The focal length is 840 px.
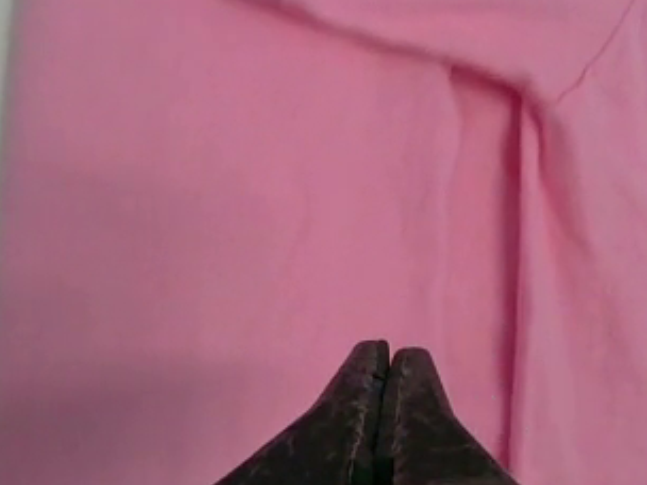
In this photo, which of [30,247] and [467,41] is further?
[467,41]

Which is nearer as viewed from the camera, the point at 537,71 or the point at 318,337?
the point at 318,337

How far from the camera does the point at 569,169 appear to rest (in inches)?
10.55

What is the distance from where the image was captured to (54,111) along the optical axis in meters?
0.228

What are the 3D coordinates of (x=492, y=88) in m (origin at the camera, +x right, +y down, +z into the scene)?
(0.055, -0.050, 0.268)

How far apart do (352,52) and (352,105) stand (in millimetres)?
17

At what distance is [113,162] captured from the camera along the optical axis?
0.231 metres

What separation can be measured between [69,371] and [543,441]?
14.0 cm

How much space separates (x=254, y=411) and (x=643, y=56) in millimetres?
185

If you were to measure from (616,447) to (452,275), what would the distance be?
81 millimetres

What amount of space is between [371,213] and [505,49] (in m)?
0.073

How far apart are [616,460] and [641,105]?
125 mm

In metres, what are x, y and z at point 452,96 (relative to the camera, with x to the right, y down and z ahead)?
(0.042, -0.046, 0.265)

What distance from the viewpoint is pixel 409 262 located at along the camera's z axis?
24.9cm

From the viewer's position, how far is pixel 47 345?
0.222 metres

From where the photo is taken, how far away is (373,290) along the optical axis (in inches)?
9.62

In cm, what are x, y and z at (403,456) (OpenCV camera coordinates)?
(0.9, 2.4, 9.2)

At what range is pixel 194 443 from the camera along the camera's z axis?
0.230 meters

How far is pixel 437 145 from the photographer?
0.261 metres

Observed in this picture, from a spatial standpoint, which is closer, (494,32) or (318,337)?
(318,337)

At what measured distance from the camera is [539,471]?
252 mm
